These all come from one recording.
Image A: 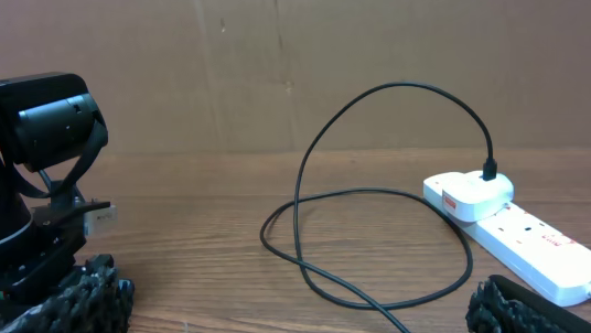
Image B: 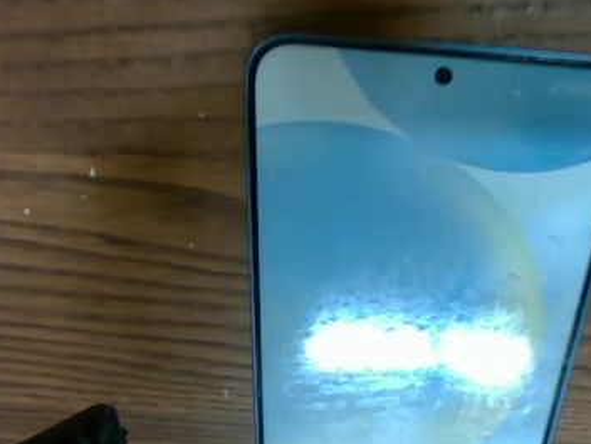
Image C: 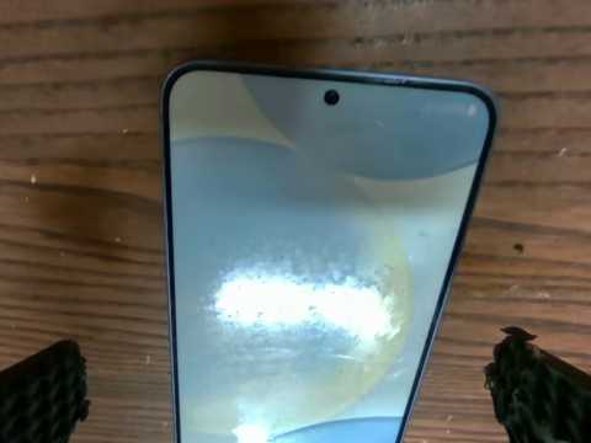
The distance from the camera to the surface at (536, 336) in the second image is 118 mm.
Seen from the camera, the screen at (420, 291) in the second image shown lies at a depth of 119 mm.
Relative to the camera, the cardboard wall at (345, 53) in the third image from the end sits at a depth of 565 mm.
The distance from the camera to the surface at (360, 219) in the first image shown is 441 mm.
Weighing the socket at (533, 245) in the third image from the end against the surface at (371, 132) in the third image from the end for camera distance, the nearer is the socket at (533, 245) in the third image from the end.
